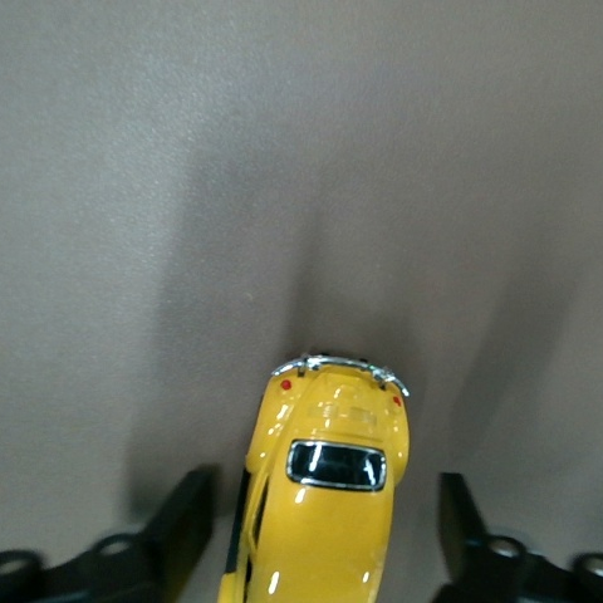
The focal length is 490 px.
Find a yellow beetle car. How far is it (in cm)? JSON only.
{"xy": [329, 446], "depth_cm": 12.3}
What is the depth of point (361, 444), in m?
0.124
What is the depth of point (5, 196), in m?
0.125
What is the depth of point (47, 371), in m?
0.135
